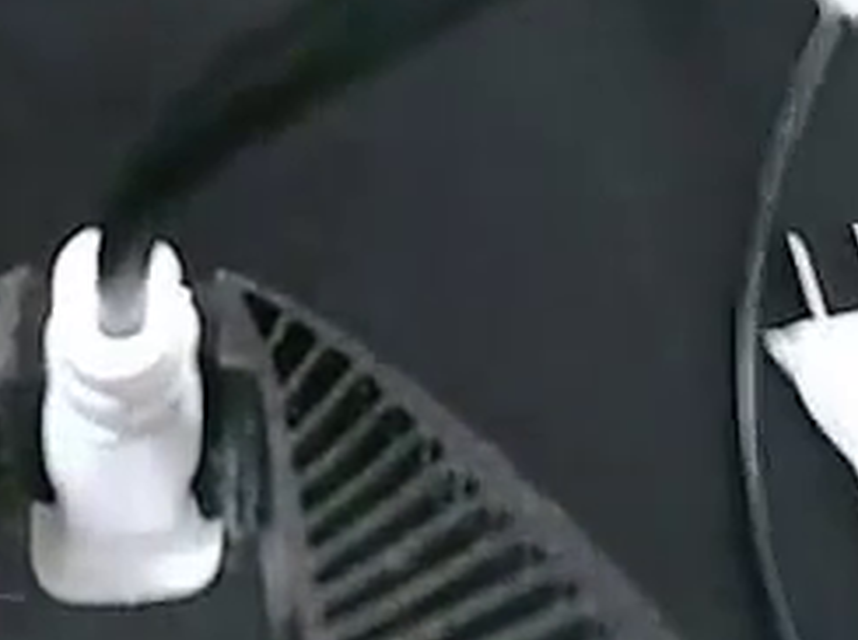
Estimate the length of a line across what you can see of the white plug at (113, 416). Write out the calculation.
Real size ~ 1.2 cm
Endpoints: (43, 416), (201, 416)
Apparent size = 201 - 43 = 158 px
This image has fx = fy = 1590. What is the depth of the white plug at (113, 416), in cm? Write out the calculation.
Distance from the camera = focal length * real size / apparent size = 1590 * 1.2 / 158 = 12.1 cm
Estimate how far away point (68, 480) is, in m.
0.13
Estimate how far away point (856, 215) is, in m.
0.27
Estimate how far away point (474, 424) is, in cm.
24.1
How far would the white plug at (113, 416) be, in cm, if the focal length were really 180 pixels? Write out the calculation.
Distance from the camera = focal length * real size / apparent size = 180 * 1.2 / 158 = 1.4 cm
